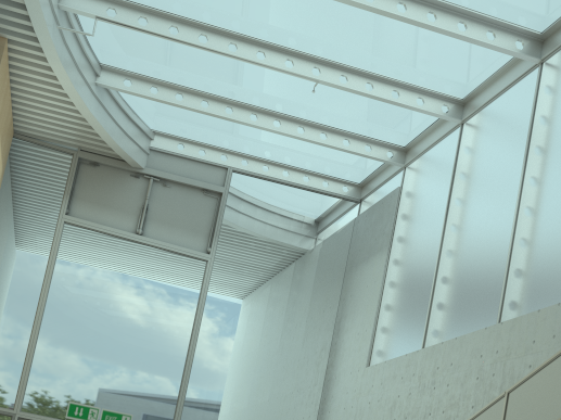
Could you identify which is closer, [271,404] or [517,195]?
[517,195]

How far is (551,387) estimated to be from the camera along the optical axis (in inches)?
154

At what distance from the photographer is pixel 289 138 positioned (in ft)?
41.3

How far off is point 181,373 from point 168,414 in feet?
1.87

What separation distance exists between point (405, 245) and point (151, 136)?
13.0ft

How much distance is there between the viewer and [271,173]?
13.5 meters

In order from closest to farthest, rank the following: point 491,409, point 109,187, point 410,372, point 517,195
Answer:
point 491,409 → point 517,195 → point 410,372 → point 109,187

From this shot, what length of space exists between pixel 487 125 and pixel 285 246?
168 inches

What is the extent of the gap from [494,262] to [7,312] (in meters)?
6.51

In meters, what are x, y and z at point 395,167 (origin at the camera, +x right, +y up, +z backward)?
(1.53, 0.54, -12.53)

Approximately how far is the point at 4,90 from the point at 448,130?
4867mm

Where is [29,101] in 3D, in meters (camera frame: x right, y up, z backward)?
(-2.87, 1.18, -11.56)

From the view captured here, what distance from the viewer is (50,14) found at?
9.52m

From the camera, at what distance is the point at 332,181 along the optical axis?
45.1 feet

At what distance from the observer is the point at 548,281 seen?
24.7ft

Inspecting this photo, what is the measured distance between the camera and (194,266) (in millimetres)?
12893

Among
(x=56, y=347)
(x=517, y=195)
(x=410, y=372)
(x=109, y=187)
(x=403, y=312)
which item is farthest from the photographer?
(x=109, y=187)

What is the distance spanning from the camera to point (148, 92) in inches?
455

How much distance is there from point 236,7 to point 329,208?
462cm

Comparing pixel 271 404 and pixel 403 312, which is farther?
pixel 271 404

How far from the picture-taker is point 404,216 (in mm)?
11665

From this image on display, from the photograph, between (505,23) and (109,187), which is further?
(109,187)

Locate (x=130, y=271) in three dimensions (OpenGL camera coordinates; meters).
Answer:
(-1.99, -0.84, -12.65)
